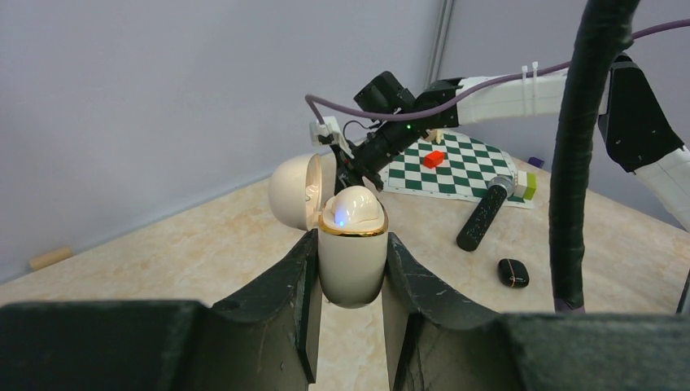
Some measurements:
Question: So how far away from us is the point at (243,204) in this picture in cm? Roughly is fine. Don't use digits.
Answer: sixty-nine centimetres

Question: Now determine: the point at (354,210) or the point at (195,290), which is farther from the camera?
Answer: the point at (195,290)

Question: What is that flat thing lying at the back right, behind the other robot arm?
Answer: It's a green and white checkered board, like a chessboard.

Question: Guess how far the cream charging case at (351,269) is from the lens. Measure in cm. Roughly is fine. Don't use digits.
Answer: eleven centimetres

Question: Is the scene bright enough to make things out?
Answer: Yes, the scene is evenly lit and the objects are easy to make out.

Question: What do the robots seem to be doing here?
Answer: They seem to be handling a rounded cream case with its lid open, possibly opening or closing it.

